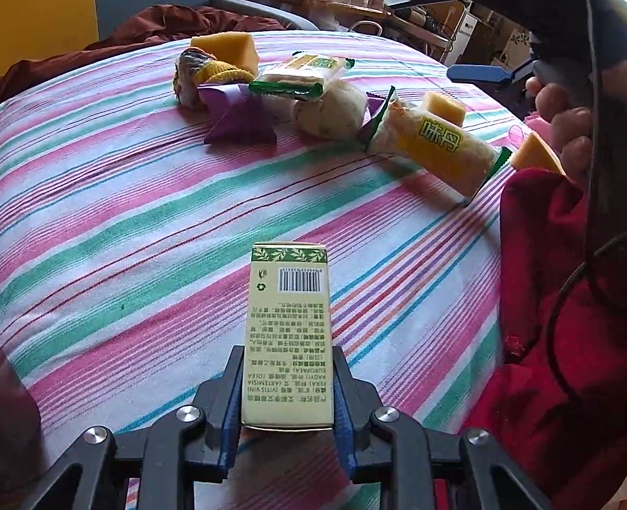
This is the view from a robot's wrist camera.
Tell me the distance from the camera to the pale green carton. -> approximately 4.0 inches
What distance separates the point at (353, 26) from the camera? -> approximately 35.4 inches
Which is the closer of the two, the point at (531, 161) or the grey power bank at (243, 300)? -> grey power bank not visible
Point to a striped tablecloth. -> (92, 233)
